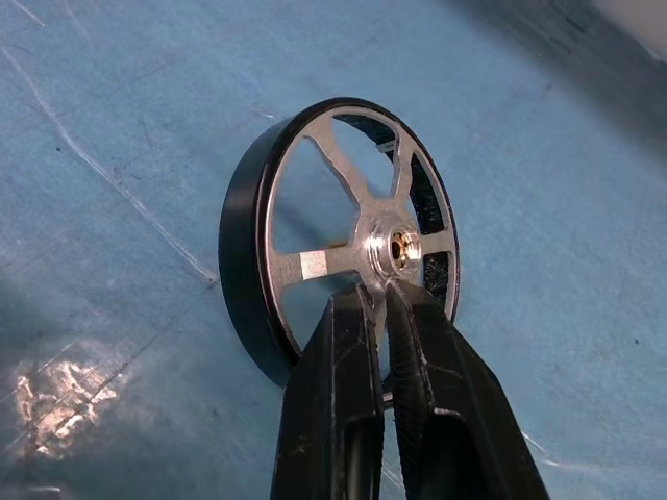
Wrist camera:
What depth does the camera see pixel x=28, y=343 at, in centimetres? 10 cm.
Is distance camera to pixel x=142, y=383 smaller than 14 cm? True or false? True.
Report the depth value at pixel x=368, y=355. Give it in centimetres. 7 cm.
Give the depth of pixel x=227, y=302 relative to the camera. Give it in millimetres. 102 mm.
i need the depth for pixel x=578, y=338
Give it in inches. 7 in.
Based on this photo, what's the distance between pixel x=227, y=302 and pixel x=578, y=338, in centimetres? 15 cm.
